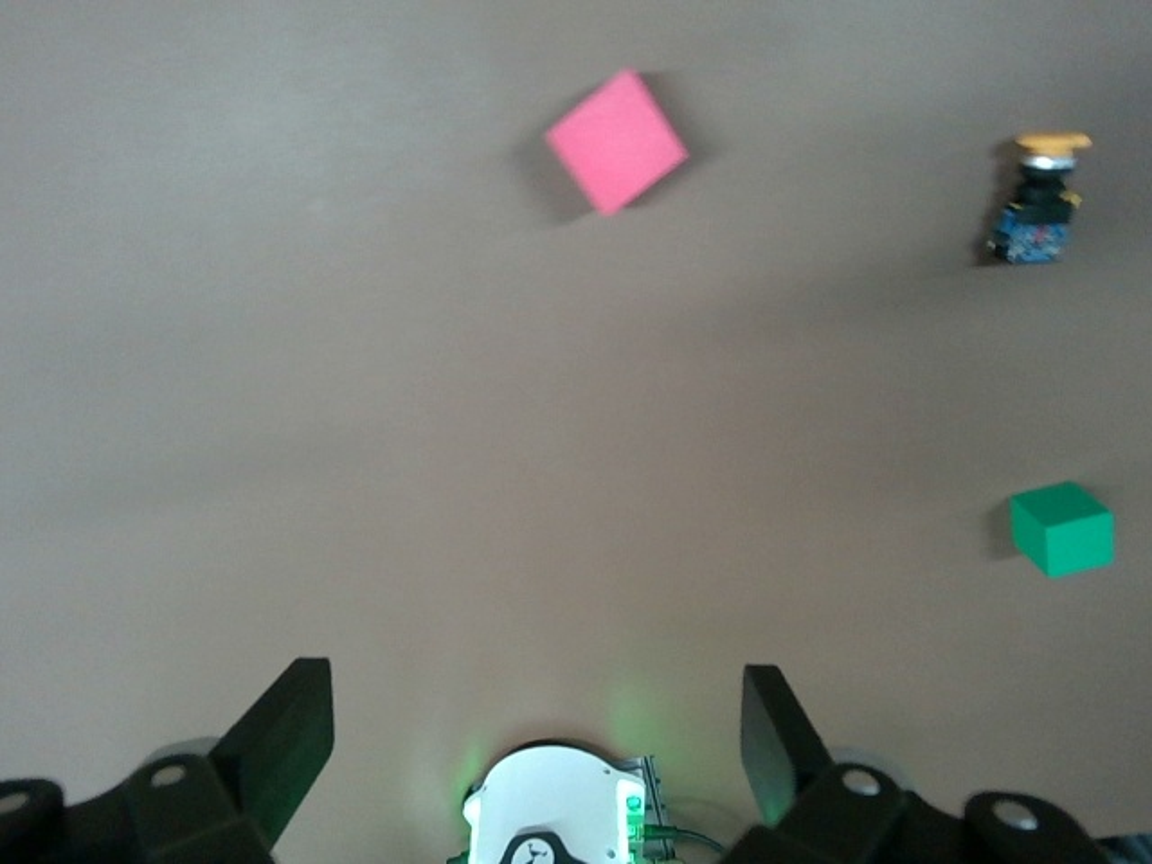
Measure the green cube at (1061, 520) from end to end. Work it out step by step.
Physical span ≈ 6.7 cm
Edges: (1054, 486), (1073, 571)
Apparent span = √((1073 − 1054)² + (571 − 486)²) = 87 px
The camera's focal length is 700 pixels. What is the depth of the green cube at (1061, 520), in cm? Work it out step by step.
Distance = focal length × physical span ÷ apparent span = 700 × 6.7 ÷ 87 = 53.9 cm
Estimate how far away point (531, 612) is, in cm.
62.0
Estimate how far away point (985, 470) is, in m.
0.56
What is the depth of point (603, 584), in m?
0.61
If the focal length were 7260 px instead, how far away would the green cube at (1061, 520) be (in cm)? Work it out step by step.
Distance = focal length × physical span ÷ apparent span = 7260 × 6.7 ÷ 87 = 559.1 cm
